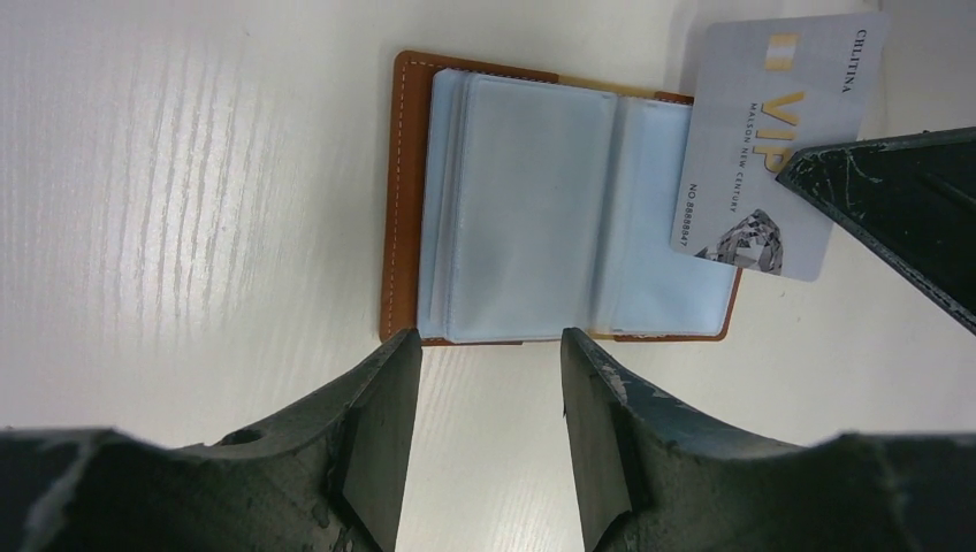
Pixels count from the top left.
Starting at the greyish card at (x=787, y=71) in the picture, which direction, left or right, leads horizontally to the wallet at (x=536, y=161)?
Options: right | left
left
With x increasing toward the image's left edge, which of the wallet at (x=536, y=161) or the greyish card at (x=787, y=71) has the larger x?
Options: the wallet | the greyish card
the wallet
